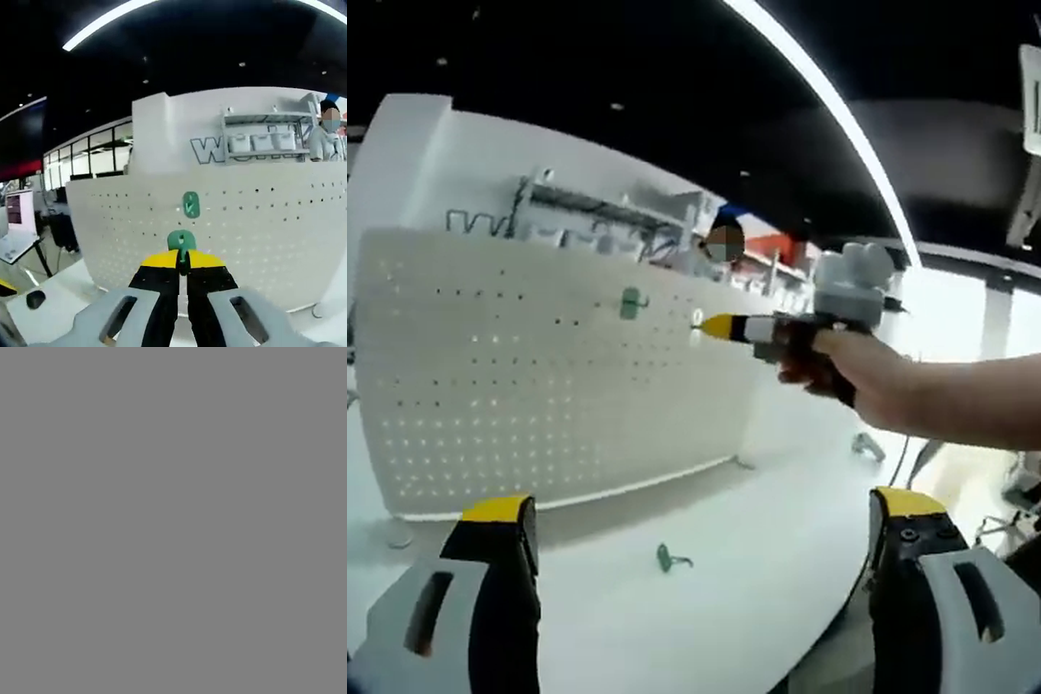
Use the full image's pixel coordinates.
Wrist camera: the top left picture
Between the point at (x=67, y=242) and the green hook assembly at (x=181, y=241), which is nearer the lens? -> I'd say the green hook assembly at (x=181, y=241).
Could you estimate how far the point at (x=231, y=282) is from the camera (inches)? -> It's roughly 2.2 in from the lens.
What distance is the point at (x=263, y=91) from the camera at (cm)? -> Close to 219.5 cm.
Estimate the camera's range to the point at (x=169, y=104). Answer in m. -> 2.722 m, roughly.
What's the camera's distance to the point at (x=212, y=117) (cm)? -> 258.4 cm, roughly.
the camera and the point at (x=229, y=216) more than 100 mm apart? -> yes
